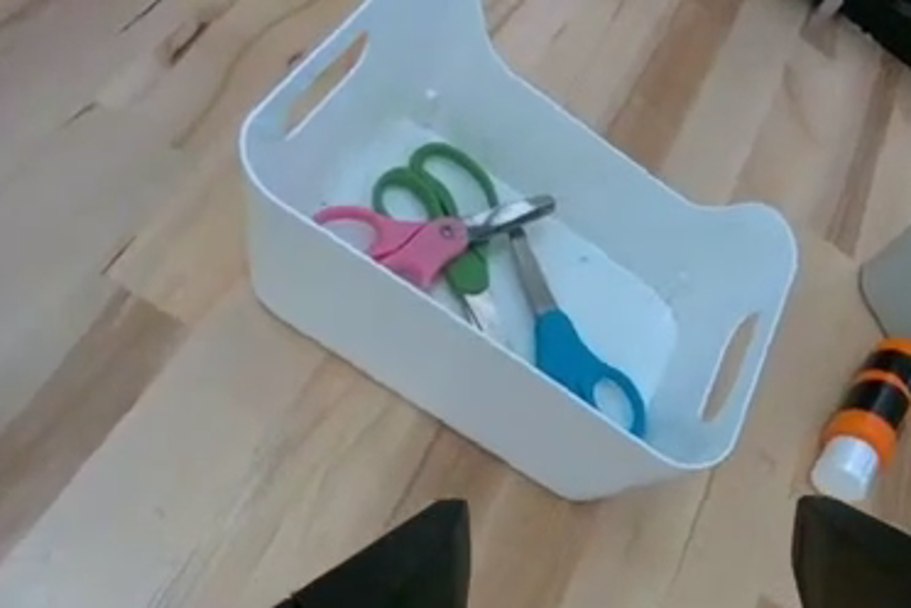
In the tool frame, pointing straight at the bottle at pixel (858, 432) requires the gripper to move down.
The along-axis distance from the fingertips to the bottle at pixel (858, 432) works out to 10 in.
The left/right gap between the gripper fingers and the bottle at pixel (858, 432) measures 5 in to the right.
